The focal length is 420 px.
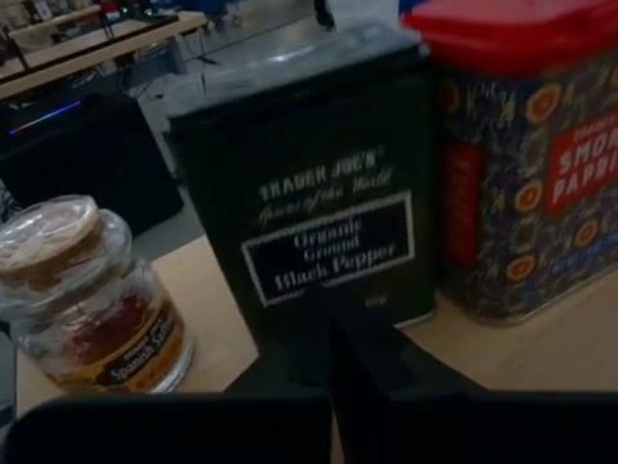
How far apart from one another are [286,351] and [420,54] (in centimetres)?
6.5

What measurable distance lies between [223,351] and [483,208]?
0.09m

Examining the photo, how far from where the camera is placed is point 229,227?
0.09m

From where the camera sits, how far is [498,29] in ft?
0.28

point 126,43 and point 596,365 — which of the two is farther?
point 126,43

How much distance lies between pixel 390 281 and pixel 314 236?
0.092ft

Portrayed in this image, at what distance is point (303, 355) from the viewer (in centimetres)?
6.9

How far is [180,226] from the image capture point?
74.40 inches

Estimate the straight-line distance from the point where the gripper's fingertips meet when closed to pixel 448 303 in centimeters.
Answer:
4.4

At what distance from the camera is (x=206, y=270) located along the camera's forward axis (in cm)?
16.7

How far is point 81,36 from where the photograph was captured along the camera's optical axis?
1.96 metres

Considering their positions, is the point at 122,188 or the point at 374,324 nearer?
the point at 374,324

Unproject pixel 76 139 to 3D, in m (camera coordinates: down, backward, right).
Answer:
(-0.356, -1.567, -0.900)

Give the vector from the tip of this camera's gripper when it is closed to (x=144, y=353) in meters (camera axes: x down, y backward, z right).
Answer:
(0.015, -0.009, -0.053)

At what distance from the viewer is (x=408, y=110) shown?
9.0cm

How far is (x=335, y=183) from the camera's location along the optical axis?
0.304 ft

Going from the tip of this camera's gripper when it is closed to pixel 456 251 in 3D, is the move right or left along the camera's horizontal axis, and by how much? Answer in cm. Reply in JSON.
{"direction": "right", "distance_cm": 3.6}

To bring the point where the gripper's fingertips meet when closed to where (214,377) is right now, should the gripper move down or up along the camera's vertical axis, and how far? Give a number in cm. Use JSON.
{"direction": "down", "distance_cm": 2.5}

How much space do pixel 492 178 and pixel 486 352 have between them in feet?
0.16

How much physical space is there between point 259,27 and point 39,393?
4.75 meters

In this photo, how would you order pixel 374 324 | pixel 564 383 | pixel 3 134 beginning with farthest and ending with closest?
pixel 3 134, pixel 564 383, pixel 374 324

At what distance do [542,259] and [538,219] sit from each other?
1.5 centimetres

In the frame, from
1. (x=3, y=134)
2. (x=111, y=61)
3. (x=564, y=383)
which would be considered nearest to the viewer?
(x=564, y=383)

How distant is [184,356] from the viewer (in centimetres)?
13.2

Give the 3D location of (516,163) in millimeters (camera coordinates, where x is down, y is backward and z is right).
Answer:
(-15, -95, 47)

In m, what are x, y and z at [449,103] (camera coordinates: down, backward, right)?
(-0.029, -0.095, 0.032)
